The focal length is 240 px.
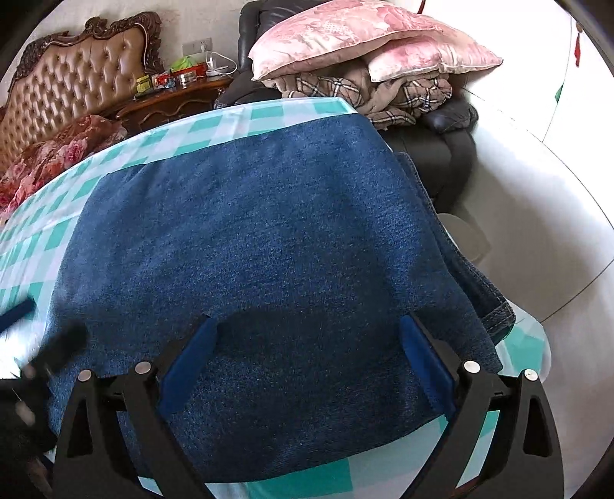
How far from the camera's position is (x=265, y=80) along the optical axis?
0.49 m

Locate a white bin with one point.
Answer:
(464, 238)

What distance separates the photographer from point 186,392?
72mm

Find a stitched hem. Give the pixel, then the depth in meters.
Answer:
(495, 307), 0.100 meters

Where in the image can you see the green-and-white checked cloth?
(46,238)

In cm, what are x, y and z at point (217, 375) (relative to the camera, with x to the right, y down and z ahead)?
(-4.3, 5.7, 9.3)

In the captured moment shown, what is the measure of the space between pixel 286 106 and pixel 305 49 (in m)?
0.25

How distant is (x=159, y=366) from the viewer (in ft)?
0.21

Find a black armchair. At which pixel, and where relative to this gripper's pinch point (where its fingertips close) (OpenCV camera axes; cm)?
(441, 153), offset (42.6, -35.4, 50.1)

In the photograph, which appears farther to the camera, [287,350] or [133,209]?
[133,209]

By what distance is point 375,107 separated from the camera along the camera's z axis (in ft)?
1.89

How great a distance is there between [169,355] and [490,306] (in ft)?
0.52

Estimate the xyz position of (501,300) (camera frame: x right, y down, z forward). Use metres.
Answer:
(0.110, 0.028, 0.100)

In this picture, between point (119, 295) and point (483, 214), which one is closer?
point (119, 295)

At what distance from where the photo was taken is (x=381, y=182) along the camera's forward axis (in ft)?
0.46

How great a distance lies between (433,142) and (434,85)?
7.87 inches

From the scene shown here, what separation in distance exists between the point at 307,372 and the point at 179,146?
1.196 feet

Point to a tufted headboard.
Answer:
[69,88]

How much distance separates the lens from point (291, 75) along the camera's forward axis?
49.9cm

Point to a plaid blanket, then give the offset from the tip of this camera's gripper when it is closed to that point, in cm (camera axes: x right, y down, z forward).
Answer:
[383, 96], offset (21.7, -49.0, 42.6)

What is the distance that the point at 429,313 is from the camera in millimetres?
102

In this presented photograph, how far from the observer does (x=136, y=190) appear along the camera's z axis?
6.54 inches

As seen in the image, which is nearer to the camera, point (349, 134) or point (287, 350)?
point (287, 350)
